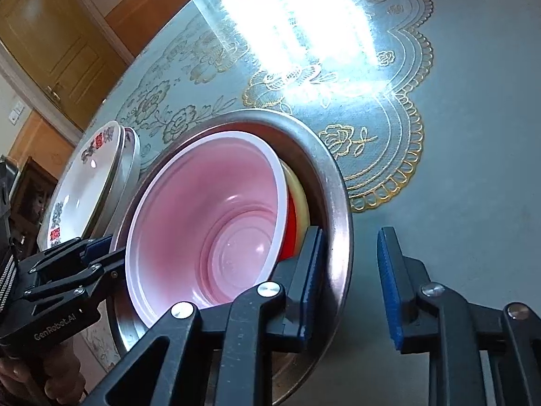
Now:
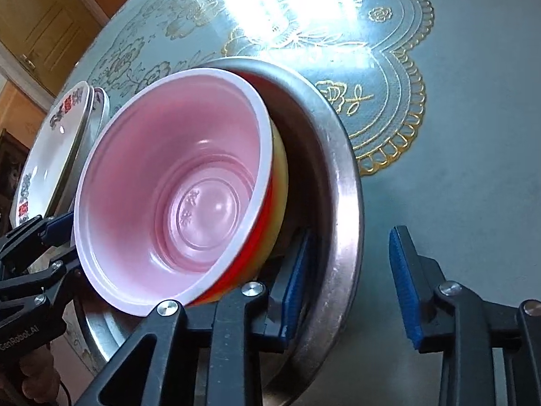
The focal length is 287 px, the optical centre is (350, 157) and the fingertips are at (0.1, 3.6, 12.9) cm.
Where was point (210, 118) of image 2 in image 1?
[238, 174]
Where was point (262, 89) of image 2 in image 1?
[276, 141]
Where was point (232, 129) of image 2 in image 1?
[257, 181]
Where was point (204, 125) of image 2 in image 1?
[235, 180]
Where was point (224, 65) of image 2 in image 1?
[243, 116]
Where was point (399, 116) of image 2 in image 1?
[399, 155]
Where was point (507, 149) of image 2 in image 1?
[500, 179]
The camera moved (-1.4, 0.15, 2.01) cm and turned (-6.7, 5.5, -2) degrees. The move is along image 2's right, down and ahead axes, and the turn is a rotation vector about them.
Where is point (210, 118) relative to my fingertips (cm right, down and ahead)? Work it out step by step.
In image 1: (238, 174)
Lens distortion: too large to triangulate
Depth by eye: about 13.8 cm
Right of the camera: about -7.4 cm
Down from the camera: about -2.1 cm
Offset = (right, down, depth) - fingertips = (-7.4, -2.1, 13.8) - (0.1, 3.6, 12.9) = (-7.5, -5.7, 0.9) cm
Would closing now pinch that exact spot? no
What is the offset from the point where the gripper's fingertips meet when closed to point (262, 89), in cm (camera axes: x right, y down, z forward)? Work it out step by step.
In image 1: (276, 141)
Lens distortion: too large to triangulate
Depth by eye: about 13.4 cm
Right of the camera: about -4.3 cm
Down from the camera: about -3.4 cm
Offset = (right, down, depth) - fingertips = (-4.3, -3.4, 13.4) - (0.1, 3.6, 12.9) = (-4.4, -7.0, 0.5) cm
Would closing now pinch that exact spot? no
